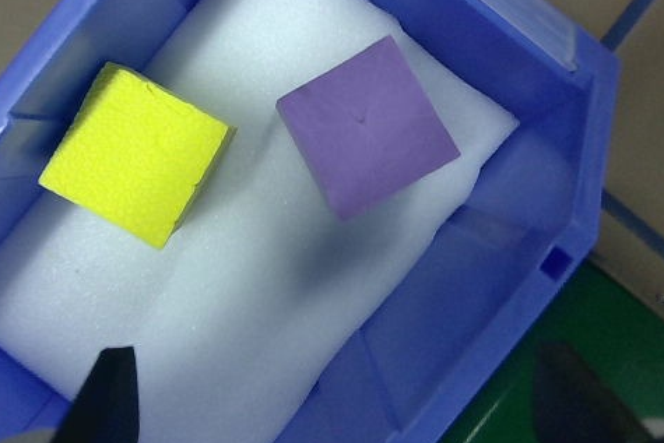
Could you tell me whether the purple block located at (366,129) would fit into a gap 3 cm wide? (Y/N)
N

How wide is the yellow block located at (133,160) from the gripper's point of view, in cm?
about 6.0 cm

In this picture, how far from the camera is the purple block located at (366,129), in cm?
about 28.0 cm

